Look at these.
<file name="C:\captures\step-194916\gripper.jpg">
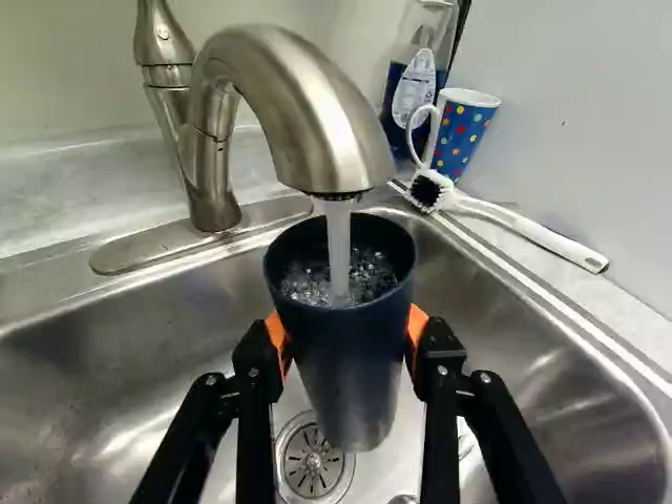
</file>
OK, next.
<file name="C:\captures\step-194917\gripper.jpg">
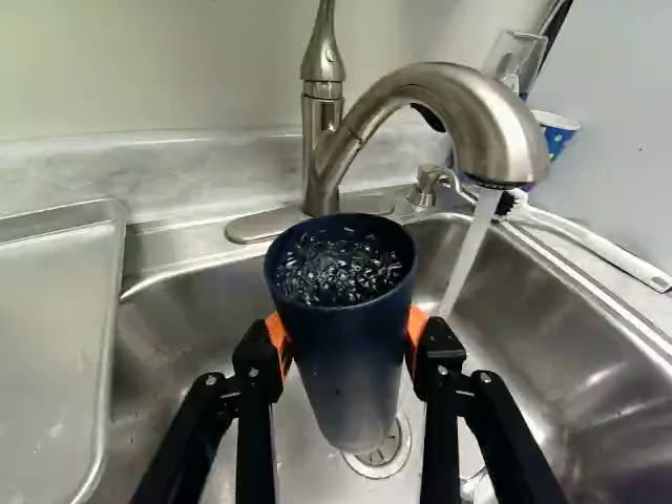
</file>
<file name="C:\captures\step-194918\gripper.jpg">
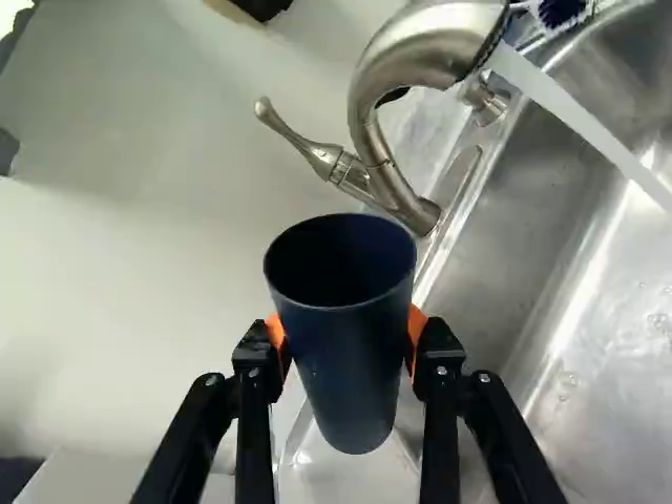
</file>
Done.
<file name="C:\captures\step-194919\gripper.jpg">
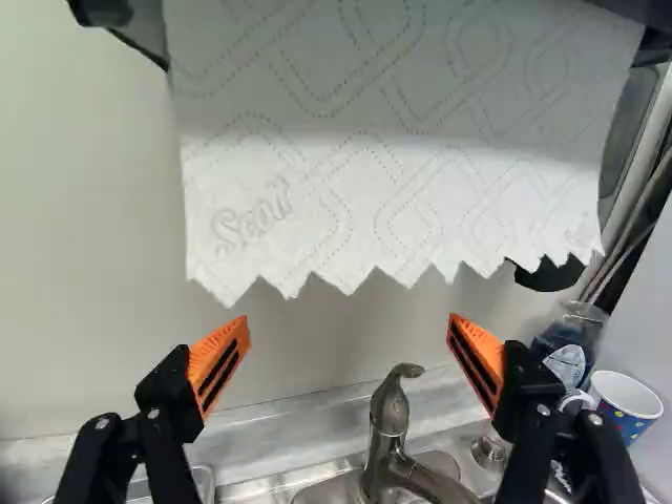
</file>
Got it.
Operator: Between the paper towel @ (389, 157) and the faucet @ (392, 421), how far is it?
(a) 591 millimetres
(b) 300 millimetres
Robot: (b) 300 millimetres
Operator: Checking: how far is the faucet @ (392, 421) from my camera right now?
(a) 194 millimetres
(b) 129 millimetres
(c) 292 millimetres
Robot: (c) 292 millimetres
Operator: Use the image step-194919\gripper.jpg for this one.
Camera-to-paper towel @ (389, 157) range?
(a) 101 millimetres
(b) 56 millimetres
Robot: (a) 101 millimetres
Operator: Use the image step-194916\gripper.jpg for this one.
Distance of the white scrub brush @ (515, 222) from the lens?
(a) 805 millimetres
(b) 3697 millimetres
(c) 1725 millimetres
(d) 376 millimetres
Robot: (d) 376 millimetres
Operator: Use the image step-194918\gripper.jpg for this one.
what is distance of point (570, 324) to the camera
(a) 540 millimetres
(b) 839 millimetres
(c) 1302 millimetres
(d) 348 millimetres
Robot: (d) 348 millimetres
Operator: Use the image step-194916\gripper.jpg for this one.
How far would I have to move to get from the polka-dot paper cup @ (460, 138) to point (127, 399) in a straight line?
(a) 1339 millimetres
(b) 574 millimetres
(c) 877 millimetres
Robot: (b) 574 millimetres
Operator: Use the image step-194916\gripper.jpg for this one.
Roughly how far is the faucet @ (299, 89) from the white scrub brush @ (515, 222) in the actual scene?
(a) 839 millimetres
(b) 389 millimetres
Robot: (b) 389 millimetres
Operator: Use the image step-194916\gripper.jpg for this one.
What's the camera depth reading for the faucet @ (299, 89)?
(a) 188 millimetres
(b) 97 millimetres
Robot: (b) 97 millimetres
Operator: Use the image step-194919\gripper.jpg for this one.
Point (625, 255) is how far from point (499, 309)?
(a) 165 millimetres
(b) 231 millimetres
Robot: (b) 231 millimetres
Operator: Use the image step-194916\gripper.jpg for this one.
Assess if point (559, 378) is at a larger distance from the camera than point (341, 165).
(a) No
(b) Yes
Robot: (b) Yes
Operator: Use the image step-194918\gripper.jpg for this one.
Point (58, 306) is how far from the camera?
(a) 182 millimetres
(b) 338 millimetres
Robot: (b) 338 millimetres
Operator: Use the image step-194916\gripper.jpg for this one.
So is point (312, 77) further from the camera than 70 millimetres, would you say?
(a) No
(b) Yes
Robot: (b) Yes
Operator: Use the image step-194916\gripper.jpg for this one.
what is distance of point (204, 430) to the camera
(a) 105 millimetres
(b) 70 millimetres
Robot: (a) 105 millimetres
